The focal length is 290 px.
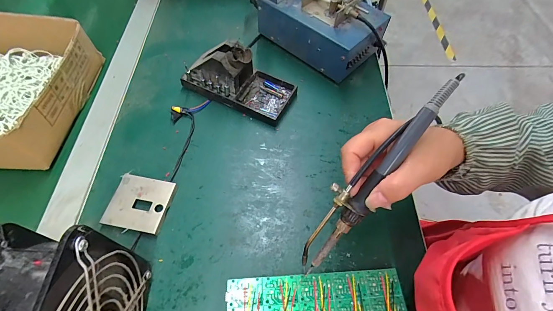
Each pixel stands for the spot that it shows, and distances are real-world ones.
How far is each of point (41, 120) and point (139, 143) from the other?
11.0cm

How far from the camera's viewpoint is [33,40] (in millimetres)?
455

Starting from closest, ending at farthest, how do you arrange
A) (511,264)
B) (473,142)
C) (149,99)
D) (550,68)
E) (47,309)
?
1. (47,309)
2. (511,264)
3. (473,142)
4. (149,99)
5. (550,68)

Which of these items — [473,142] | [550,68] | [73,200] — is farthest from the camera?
[550,68]

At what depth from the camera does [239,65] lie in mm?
390

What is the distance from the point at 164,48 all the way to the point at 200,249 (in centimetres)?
36.2

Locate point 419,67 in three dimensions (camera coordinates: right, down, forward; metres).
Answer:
(0.884, -0.546, 1.771)

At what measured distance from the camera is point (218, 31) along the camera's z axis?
21.30 inches

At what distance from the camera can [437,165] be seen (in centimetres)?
25.0

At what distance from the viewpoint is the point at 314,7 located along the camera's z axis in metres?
0.46

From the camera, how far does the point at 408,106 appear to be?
147.7 centimetres

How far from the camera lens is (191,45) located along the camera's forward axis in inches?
20.39

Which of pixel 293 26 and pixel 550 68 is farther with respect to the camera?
pixel 550 68

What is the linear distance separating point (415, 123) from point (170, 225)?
10.94 inches

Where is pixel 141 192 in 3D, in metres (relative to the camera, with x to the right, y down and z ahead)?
(-0.162, 0.044, 0.345)

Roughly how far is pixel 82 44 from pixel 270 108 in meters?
0.29

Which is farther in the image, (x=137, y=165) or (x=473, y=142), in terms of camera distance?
(x=137, y=165)

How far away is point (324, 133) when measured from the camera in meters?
0.41

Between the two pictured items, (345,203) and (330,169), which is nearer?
(345,203)

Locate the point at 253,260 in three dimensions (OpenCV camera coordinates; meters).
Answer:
(-0.025, 0.116, 0.318)

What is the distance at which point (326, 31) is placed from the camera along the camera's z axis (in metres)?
0.43

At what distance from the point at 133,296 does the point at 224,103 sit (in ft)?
0.89

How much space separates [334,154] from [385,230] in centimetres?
11.7
